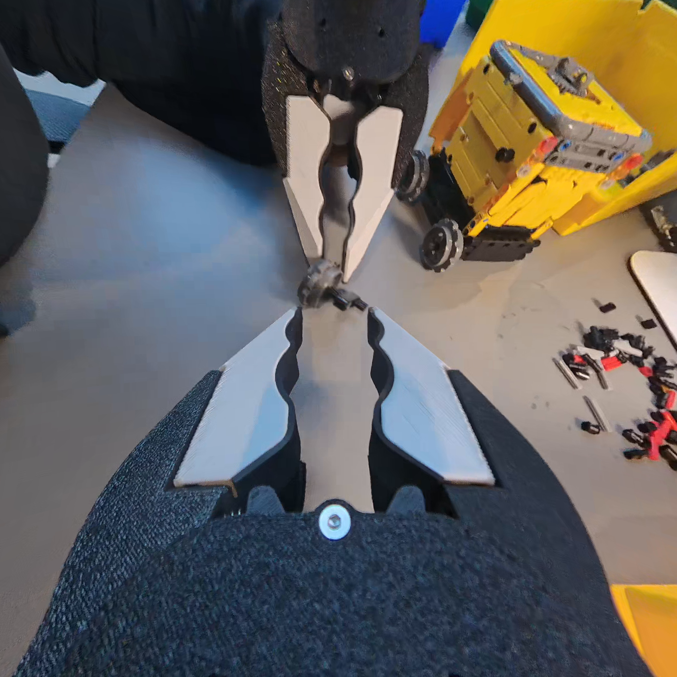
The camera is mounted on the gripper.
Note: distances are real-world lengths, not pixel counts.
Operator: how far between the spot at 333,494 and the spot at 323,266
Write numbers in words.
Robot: one hundred thirty-one millimetres
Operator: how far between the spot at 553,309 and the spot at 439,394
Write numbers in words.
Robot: two hundred twenty-four millimetres
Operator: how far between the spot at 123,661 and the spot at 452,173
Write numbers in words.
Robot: three hundred five millimetres
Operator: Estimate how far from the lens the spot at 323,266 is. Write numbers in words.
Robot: one hundred seventy-three millimetres
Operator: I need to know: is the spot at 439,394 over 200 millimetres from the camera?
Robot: no
